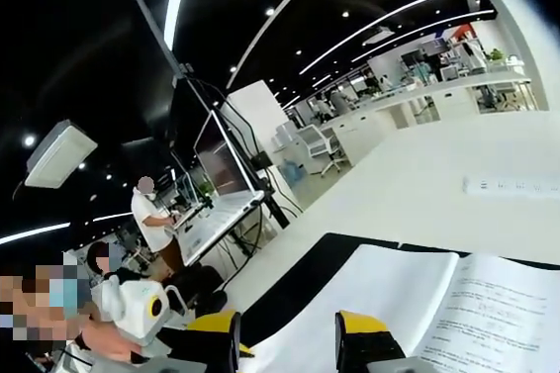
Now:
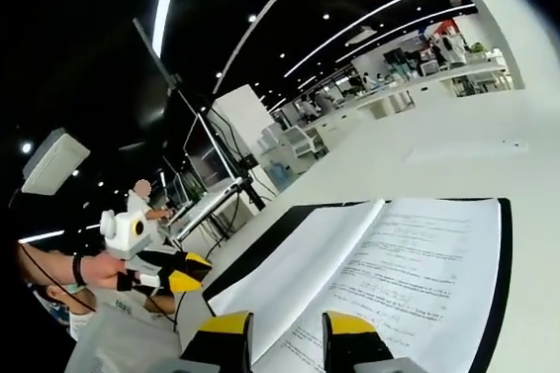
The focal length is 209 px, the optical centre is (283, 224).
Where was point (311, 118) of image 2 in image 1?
[326, 117]
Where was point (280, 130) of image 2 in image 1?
[295, 128]
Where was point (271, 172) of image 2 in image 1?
[285, 171]
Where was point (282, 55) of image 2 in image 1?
[298, 52]
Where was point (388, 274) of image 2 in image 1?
[473, 371]
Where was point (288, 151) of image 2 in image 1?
[302, 150]
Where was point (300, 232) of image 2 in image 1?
[346, 278]
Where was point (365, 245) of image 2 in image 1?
[445, 326]
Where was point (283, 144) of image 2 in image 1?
[297, 143]
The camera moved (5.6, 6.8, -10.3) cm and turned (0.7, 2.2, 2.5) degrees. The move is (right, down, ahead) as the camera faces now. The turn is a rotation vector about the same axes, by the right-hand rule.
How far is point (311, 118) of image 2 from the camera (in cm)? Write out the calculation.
Same point in image 1: (326, 117)
Lens distortion: too large to triangulate
Estimated depth ≈ 449.8 cm
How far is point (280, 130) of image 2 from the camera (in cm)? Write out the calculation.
Same point in image 1: (295, 128)
Lens distortion: too large to triangulate
Estimated depth ≈ 370.0 cm
